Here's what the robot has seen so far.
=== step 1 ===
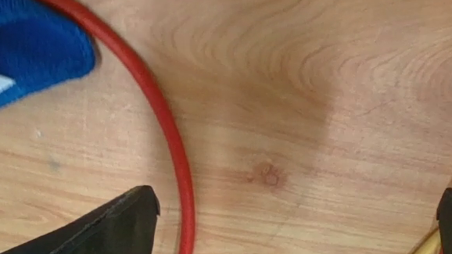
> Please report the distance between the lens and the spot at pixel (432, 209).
22.2 centimetres
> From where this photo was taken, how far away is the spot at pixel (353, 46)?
20.6 centimetres
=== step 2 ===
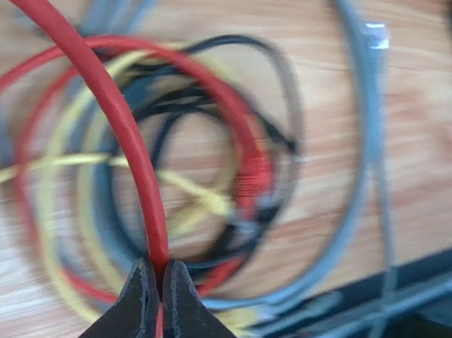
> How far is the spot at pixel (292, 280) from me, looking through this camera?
42.0 centimetres
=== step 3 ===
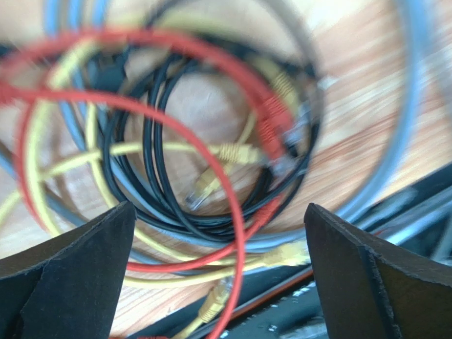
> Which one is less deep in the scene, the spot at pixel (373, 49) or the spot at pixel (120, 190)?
the spot at pixel (120, 190)
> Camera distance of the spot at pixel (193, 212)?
23.5 centimetres
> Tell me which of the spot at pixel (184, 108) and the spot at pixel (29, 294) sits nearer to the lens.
the spot at pixel (29, 294)
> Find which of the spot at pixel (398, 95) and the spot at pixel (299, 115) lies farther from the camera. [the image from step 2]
the spot at pixel (398, 95)
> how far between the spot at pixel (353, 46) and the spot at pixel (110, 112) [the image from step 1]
10.3 centimetres
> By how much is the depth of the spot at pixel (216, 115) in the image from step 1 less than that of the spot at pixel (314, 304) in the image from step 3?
7.1 centimetres
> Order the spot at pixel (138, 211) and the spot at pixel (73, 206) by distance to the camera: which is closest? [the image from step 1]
the spot at pixel (138, 211)
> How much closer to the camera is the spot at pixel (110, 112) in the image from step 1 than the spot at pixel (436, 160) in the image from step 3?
8.8 centimetres
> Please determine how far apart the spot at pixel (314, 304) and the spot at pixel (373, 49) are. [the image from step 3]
22.5 centimetres
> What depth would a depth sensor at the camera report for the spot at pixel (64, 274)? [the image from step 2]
27.9 centimetres
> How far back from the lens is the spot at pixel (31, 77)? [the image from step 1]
19.7 centimetres
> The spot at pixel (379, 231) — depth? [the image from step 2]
49.4 centimetres
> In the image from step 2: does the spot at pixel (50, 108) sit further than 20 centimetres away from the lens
yes
